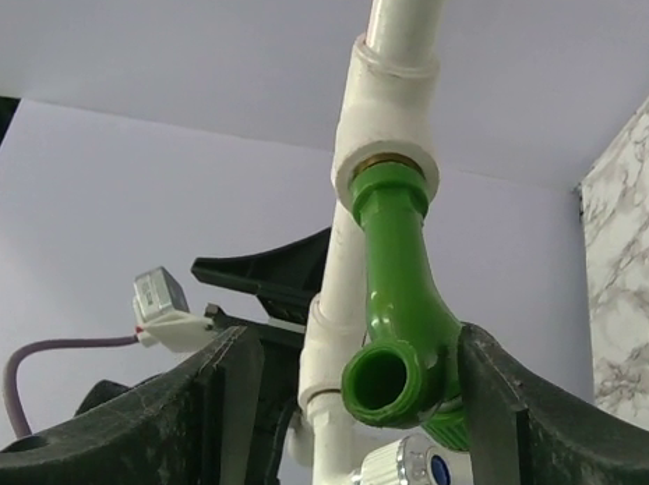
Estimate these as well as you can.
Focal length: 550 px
From the end effector fingertips to the green faucet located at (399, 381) it is 2.2 cm.
